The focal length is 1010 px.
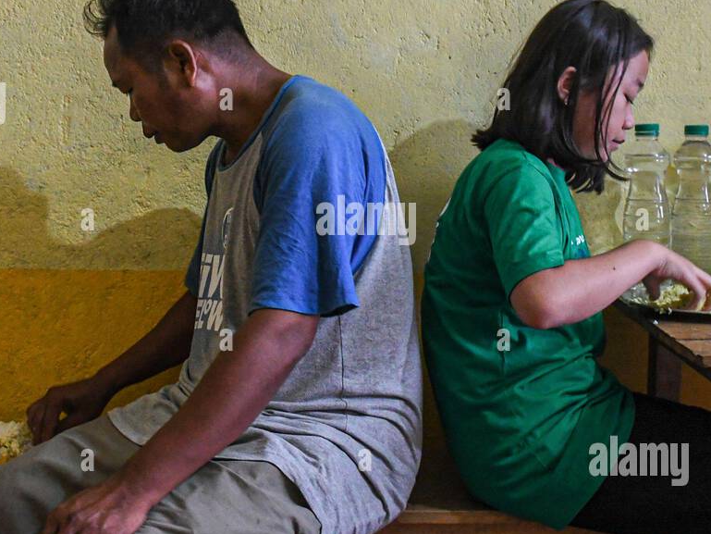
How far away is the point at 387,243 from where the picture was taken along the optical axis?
1.87 m

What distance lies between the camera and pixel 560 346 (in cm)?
194

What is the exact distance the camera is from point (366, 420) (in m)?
1.84

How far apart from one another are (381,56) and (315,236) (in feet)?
2.74

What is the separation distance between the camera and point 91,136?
2.43 metres

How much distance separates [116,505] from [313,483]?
0.33 meters

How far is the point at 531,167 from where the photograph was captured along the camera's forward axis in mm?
1858

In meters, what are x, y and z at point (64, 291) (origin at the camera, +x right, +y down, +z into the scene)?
(-0.71, 0.06, 2.46)

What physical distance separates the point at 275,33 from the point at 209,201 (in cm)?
53

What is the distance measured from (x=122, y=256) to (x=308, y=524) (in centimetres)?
101

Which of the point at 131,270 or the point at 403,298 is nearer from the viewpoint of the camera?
the point at 403,298

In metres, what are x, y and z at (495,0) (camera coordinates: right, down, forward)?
(0.33, -0.64, 2.40)

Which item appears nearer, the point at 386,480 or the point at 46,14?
the point at 386,480

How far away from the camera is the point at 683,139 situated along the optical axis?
2.44 metres

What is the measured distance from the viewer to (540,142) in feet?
6.47

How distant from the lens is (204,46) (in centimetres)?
188

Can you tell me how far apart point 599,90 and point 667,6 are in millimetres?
583

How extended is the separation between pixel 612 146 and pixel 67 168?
1.29m

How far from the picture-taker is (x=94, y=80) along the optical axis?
242 centimetres

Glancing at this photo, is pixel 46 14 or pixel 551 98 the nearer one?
pixel 551 98

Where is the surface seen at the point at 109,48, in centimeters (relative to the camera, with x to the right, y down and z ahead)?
(-47, -42, 194)
